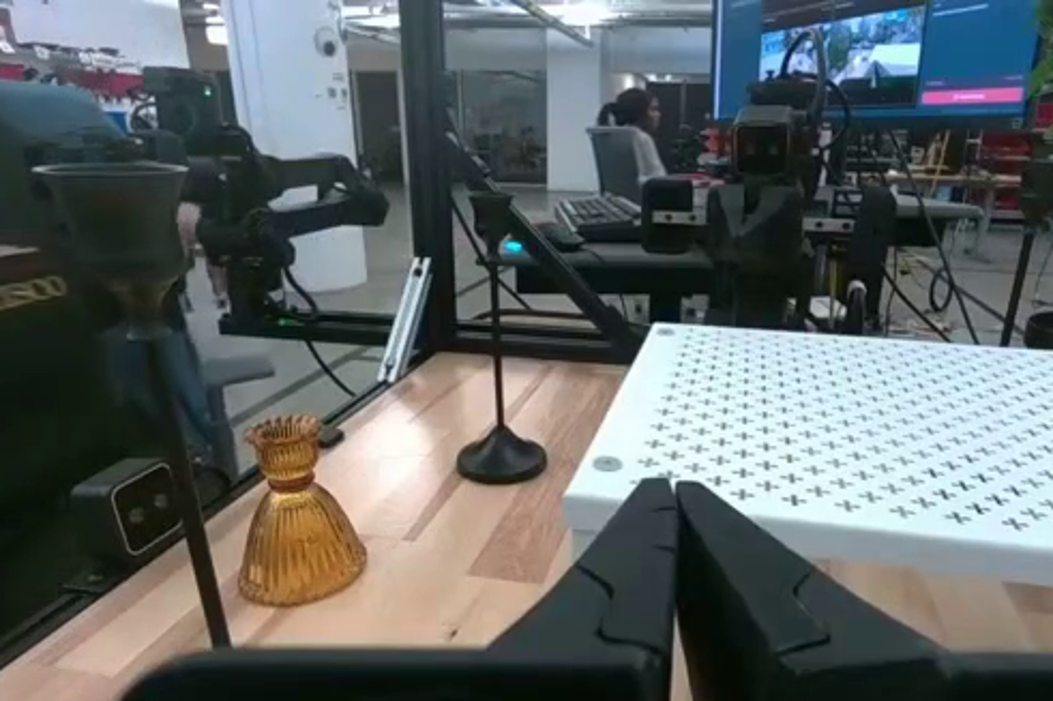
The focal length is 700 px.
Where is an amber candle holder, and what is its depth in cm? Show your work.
Location: (303, 547)
Edges: (303, 416), (303, 601)
Size in pixels = 601 - 416 = 185 px
Real size ≈ 9.8 cm
Distance from the camera = focal length · real size / size in pixels = 700 · 9.8 / 185 = 37.1 cm
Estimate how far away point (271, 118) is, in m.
3.305
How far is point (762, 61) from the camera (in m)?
1.194
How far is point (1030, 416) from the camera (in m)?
0.286
